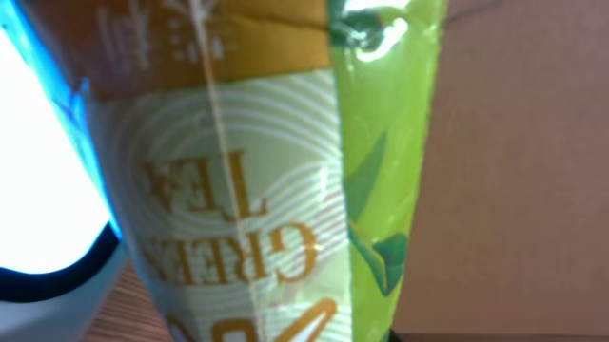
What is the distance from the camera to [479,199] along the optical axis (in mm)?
296

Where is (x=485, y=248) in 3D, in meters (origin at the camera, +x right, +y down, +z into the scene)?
(0.222, 0.095, 0.370)

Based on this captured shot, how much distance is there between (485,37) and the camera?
175 mm

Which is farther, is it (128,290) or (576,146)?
(576,146)

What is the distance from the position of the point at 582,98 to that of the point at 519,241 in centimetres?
20.9

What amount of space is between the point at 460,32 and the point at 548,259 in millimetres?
352

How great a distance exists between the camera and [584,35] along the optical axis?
169 mm

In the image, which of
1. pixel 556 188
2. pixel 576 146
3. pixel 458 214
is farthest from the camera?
pixel 458 214

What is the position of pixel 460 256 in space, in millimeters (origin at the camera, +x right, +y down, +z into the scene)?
(204, 112, 395)

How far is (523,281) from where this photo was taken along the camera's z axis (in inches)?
17.09

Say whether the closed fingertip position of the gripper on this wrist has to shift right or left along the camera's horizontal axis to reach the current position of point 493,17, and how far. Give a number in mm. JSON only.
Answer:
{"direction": "right", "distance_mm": 105}

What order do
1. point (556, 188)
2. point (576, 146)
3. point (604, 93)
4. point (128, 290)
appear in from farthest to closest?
point (556, 188), point (576, 146), point (604, 93), point (128, 290)

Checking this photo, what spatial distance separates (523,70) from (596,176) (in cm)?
14.3

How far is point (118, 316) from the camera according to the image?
5.73 inches

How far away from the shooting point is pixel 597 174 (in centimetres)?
25.4

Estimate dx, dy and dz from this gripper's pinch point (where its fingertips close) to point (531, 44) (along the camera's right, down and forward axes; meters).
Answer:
(0.132, -0.107, 0.081)

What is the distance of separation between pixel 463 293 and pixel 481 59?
430 mm

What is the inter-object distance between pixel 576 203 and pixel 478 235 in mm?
94

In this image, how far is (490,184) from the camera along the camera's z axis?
27.7 cm

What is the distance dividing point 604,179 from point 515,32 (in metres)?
0.180

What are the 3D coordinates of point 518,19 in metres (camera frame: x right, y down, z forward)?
(0.118, -0.082, 0.166)

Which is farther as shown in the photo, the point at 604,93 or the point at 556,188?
the point at 556,188

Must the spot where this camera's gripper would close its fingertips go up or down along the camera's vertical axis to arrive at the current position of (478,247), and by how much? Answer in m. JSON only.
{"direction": "down", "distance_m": 0.060}

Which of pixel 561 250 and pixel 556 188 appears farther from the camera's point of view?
pixel 561 250

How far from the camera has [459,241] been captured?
36.4cm

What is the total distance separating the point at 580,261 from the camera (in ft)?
1.224

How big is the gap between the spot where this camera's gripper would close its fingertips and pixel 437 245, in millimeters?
333
